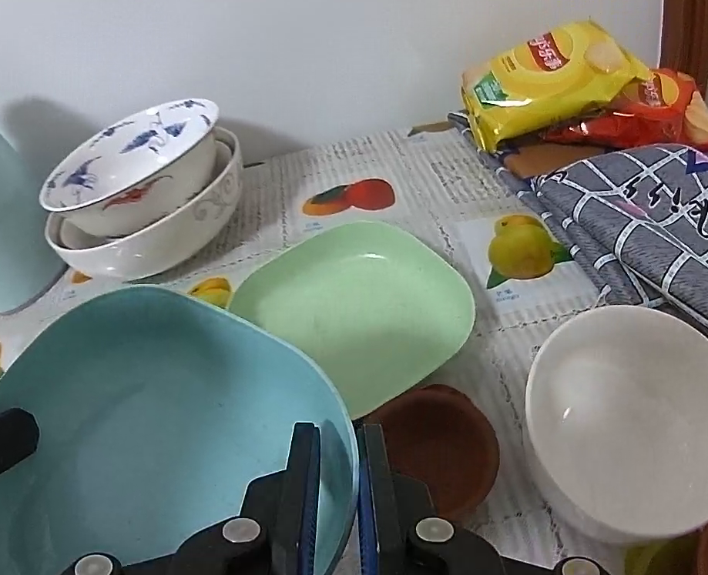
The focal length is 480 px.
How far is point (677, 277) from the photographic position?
9.14 inches

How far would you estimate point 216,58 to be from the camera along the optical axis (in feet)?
1.431

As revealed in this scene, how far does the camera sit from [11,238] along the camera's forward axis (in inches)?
14.69

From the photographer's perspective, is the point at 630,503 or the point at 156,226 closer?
the point at 630,503

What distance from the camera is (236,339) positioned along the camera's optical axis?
14.4 centimetres

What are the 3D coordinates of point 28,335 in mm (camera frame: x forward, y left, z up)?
(368, 304, -41)

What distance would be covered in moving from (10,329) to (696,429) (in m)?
0.560

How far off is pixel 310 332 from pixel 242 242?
12.9 cm

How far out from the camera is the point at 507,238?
1.145 feet

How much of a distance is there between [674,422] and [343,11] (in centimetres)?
45.9

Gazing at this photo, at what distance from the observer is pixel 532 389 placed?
7.83 inches

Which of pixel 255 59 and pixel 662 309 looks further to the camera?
pixel 255 59

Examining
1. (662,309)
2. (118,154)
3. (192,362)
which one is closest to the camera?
(192,362)

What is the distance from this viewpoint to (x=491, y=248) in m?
0.348

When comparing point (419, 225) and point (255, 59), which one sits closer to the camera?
point (419, 225)

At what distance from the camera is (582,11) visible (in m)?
0.460

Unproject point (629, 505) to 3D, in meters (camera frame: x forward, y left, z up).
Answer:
(0.196, -0.144, -0.109)

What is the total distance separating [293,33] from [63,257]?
311 mm

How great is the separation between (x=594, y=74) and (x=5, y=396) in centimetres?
46.9

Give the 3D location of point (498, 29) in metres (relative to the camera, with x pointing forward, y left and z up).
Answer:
(0.466, -0.166, 0.296)

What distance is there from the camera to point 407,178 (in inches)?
17.18

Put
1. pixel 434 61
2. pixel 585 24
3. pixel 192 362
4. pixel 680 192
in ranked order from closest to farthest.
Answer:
pixel 192 362
pixel 680 192
pixel 585 24
pixel 434 61

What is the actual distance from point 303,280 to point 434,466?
173 millimetres
